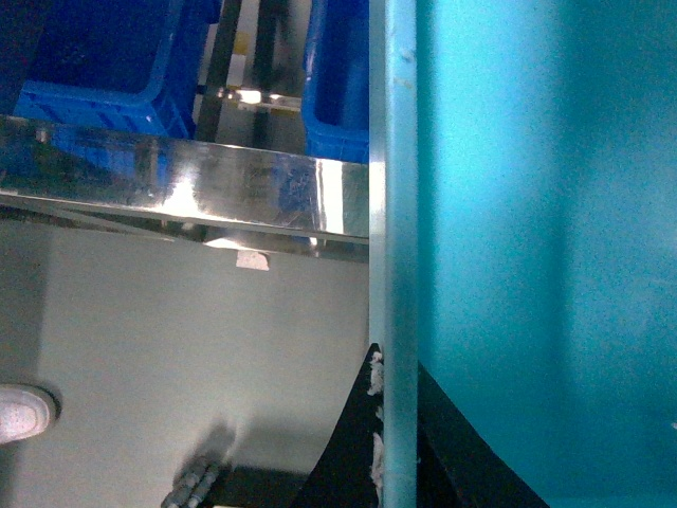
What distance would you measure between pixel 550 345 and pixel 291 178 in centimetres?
13.0

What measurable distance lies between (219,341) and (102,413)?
259 millimetres

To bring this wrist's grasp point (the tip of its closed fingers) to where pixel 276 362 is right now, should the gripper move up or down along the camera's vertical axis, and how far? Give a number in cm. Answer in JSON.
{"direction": "down", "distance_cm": 17.2}

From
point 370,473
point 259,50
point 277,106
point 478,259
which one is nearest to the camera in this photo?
point 370,473

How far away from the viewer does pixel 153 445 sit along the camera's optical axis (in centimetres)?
80.9

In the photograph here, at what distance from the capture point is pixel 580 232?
0.551ft

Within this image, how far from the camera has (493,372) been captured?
0.158m

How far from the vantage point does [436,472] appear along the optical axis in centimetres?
6.7

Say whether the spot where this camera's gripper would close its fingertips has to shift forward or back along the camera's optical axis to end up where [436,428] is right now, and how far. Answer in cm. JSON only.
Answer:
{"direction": "back", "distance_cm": 3.0}

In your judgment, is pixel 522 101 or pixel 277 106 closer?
pixel 522 101

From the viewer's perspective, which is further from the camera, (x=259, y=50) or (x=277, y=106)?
(x=259, y=50)

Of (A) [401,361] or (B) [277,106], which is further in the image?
(B) [277,106]

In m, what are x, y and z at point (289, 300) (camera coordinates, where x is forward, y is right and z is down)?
(0.836, -0.111, 0.074)

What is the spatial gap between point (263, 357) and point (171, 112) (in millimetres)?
489

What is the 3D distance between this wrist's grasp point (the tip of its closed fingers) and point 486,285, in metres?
0.076

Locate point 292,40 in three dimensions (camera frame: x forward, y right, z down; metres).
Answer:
(0.864, -0.109, -0.449)

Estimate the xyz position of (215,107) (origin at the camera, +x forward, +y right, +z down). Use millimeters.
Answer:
(662, -203, -240)

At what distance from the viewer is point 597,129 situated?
6.66 inches

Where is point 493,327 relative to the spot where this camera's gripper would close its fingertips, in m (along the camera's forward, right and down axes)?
(0.060, 0.046, 0.002)

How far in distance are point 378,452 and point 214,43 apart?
0.708 meters

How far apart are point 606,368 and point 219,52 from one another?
26.88 inches

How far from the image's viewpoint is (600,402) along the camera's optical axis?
6.47 inches

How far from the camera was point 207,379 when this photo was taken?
32.34 inches

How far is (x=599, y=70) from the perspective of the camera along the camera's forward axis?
0.170 meters

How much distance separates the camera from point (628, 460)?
16.2cm

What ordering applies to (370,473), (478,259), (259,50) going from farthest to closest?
(259,50), (478,259), (370,473)
